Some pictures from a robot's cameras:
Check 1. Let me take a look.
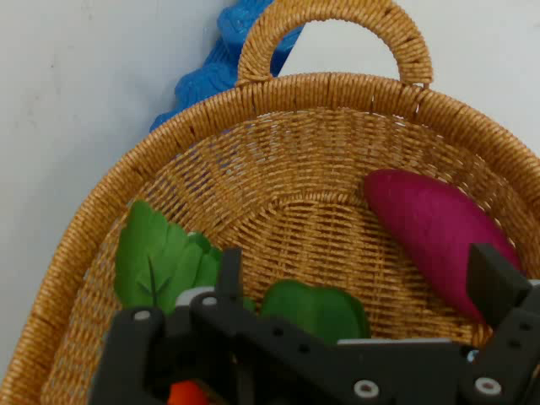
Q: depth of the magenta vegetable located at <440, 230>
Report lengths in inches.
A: 10.3 inches
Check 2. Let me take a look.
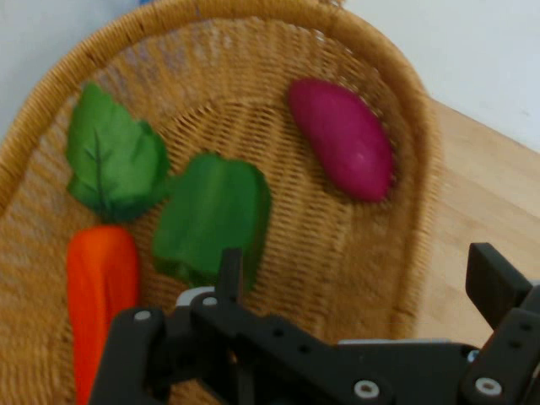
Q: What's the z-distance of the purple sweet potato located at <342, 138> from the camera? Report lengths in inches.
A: 12.6 inches
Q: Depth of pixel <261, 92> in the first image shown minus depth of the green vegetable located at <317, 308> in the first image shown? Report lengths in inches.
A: 2.6 inches
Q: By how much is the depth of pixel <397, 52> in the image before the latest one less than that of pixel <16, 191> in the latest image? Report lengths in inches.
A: 2.1 inches
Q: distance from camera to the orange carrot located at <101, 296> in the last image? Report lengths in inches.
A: 12.0 inches
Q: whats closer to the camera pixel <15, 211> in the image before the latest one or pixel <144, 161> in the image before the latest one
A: pixel <144, 161> in the image before the latest one
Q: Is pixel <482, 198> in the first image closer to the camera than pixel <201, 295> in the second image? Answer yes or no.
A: no
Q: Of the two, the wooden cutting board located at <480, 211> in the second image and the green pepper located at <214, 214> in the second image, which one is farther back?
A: the wooden cutting board
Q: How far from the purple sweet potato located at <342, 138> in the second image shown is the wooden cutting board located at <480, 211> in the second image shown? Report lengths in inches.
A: 4.4 inches
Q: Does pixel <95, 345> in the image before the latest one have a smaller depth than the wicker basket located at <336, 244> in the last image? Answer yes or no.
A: yes
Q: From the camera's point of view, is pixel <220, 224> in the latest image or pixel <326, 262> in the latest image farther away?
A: pixel <326, 262> in the latest image
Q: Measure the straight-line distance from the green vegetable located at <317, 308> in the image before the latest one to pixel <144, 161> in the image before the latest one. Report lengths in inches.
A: 5.4 inches
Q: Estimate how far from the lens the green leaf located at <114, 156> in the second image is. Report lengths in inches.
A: 13.6 inches
